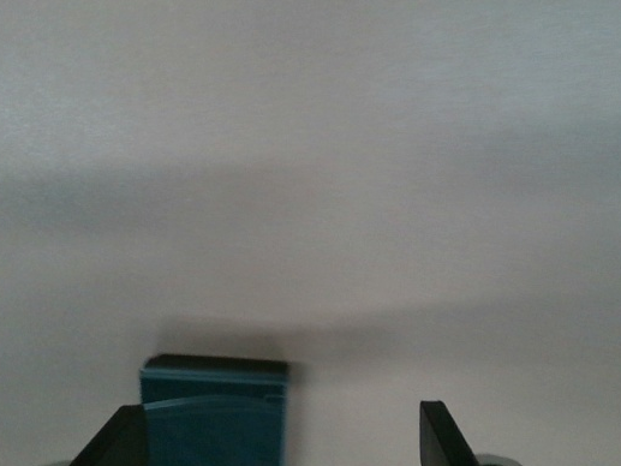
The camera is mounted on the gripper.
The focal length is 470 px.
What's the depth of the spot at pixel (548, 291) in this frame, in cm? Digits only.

22.0

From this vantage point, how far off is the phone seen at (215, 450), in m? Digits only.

0.225

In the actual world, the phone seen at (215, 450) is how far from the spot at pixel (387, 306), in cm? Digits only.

11.0

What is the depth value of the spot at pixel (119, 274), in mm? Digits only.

226

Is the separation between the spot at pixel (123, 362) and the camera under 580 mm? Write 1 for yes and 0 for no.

1

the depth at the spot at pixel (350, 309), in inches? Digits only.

8.9

